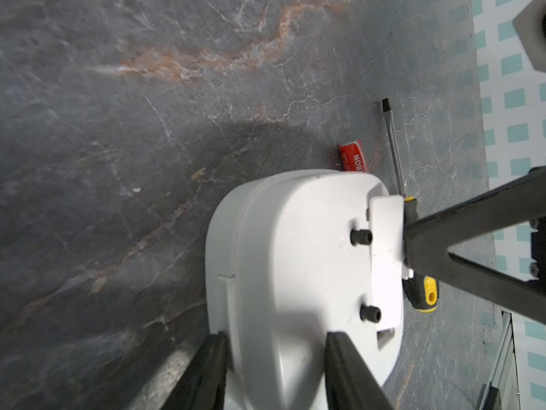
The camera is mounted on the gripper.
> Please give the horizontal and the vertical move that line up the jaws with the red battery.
right: 51 millimetres, up: 28 millimetres
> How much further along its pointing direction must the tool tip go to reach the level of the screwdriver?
97 millimetres
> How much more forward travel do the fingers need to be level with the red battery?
103 millimetres
